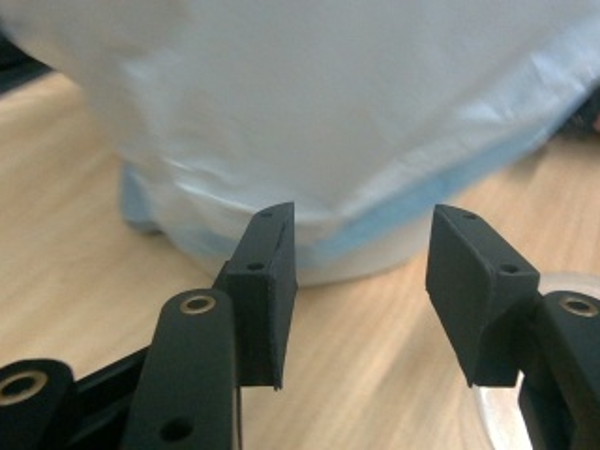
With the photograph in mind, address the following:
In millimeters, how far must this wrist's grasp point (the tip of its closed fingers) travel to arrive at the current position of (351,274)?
139

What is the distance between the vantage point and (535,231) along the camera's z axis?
0.284 m

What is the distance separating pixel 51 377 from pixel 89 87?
11.5cm

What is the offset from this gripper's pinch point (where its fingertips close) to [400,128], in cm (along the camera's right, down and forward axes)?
(1.2, -3.5, 0.7)

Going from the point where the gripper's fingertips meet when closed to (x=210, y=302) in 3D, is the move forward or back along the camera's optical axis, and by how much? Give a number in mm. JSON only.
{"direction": "back", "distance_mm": 38}

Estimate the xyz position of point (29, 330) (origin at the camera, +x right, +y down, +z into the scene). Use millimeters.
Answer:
(-150, 59, 233)

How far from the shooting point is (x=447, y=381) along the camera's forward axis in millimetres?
219

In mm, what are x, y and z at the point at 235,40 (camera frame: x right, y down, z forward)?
(-17, -50, 110)

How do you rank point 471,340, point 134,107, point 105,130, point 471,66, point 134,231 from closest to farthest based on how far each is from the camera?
1. point 471,340
2. point 471,66
3. point 134,107
4. point 105,130
5. point 134,231

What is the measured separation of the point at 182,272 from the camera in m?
0.257

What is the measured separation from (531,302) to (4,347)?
0.852 ft

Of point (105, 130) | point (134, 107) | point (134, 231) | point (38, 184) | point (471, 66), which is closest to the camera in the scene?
point (471, 66)

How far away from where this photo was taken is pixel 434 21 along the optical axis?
3.91 inches

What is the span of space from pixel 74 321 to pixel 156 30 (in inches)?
7.32

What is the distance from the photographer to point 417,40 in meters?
0.101

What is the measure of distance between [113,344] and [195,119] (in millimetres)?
155

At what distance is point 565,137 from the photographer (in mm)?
346

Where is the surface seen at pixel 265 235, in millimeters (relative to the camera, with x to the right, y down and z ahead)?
(-8, 2, 92)

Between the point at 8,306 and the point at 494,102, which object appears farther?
the point at 8,306

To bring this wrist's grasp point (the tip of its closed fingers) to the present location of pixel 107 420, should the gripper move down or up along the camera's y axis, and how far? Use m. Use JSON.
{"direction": "down", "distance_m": 0.022}

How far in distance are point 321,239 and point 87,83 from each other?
0.318 ft

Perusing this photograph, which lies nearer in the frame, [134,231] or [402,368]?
[402,368]

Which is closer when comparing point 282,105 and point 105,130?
point 282,105

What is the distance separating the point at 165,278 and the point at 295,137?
162 millimetres

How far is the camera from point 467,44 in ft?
0.352

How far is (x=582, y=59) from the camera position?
12.7 cm

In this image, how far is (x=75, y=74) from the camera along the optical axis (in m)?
0.141
